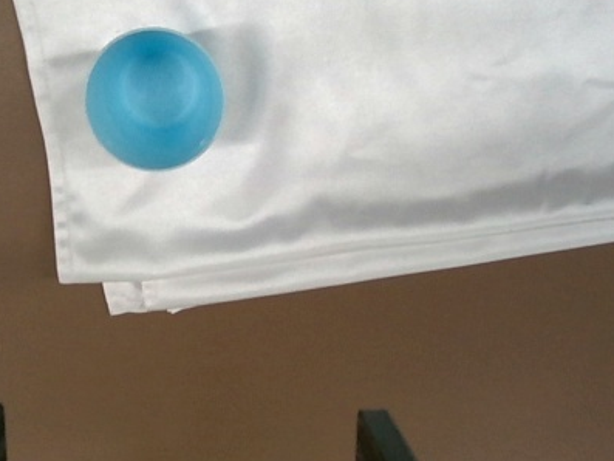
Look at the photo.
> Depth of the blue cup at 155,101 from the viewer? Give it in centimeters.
~31.9 centimeters
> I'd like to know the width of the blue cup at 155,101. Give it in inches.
~2.9 inches
